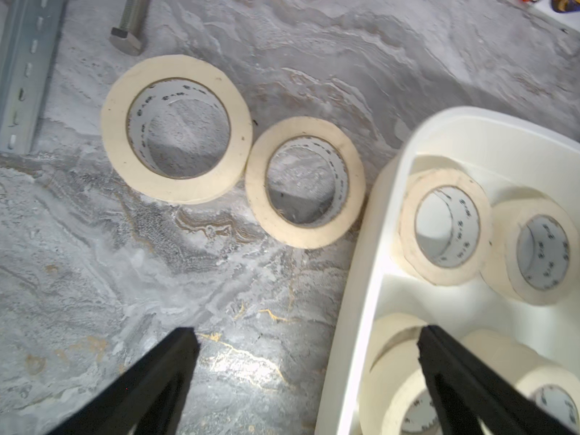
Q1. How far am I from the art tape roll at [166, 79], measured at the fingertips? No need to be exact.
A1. Approx. 22 centimeters

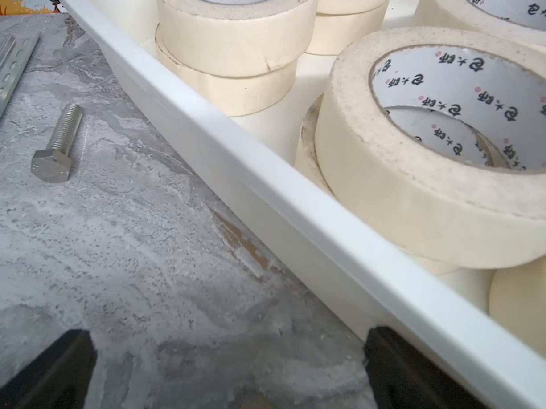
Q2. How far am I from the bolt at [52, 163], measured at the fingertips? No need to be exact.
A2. Approx. 16 centimeters

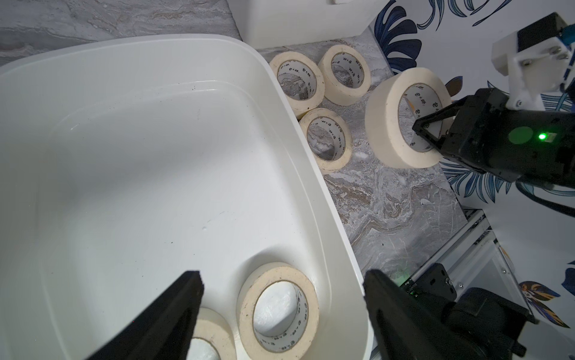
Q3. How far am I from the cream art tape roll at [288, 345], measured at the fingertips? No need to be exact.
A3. Approx. 24 centimeters

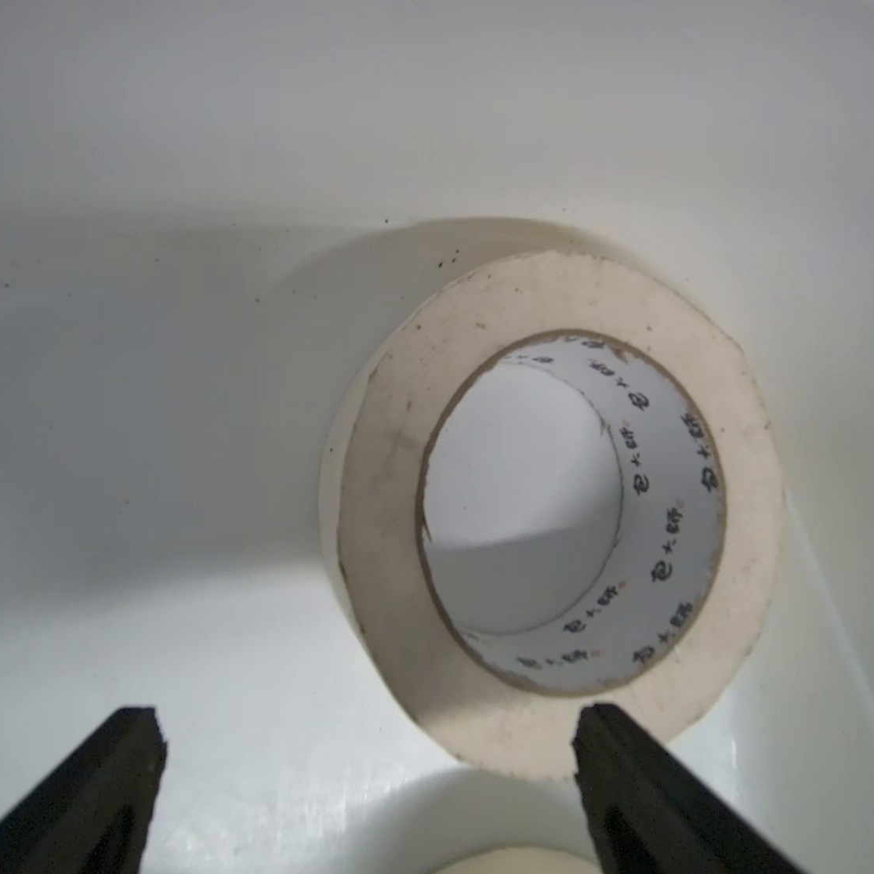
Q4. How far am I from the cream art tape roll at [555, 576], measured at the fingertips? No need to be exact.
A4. Approx. 9 centimeters

